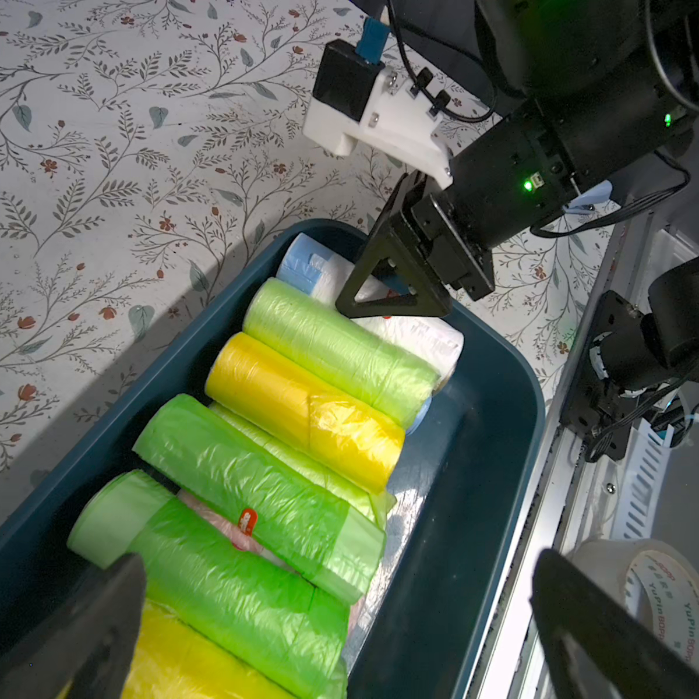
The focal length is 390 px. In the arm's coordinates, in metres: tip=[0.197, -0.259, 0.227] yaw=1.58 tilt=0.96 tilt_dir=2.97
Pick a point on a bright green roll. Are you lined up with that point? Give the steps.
Bright green roll: pixel (256, 579)
Where the gripper would land if lowered vertically: (272, 564)
Gap right in the picture ≈ -0.009 m
Gap up in the picture ≈ -0.007 m
Picture right, in the arm's axes = (cos(yaw), sin(yaw)) = (cos(1.58), sin(1.58)) = (-0.009, 1.000)
Picture up, in the arm's axes = (-sin(yaw), cos(yaw)) = (-1.000, -0.009)
Move = gap right × picture right + gap up × picture up = -0.009 × (-0.009, 1.000) + (-0.007) × (-1.000, -0.009) = (0.007, -0.009) m
Target = tip + move = (0.197, -0.259) + (0.007, -0.009) = (0.204, -0.268) m
Distance to move = √(0.007² + (-0.009)²) = 0.011 m
Lined up (within 0.02 m)? 0.011 < 0.02, so yes
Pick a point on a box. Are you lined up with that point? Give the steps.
Box: pixel (472, 483)
Where the gripper would land if lowered vertically: (272, 564)
Gap right in the picture ≈ 0.163 m
Gap up in the picture ≈ 0.053 m
Picture right, in the arm's axes = (cos(yaw), sin(yaw)) = (cos(1.58), sin(1.58)) = (-0.009, 1.000)
Picture up, in the arm's axes = (-sin(yaw), cos(yaw)) = (-1.000, -0.009)
Move = gap right × picture right + gap up × picture up = 0.163 × (-0.009, 1.000) + 0.053 × (-1.000, -0.009) = (-0.054, 0.163) m
Target = tip + move = (0.197, -0.259) + (-0.054, 0.163) = (0.143, -0.096) m
Distance to move = √((-0.054)² + 0.163²) = 0.172 m
Lined up (within 0.02 m)? 0.172 ≥ 0.02, so no
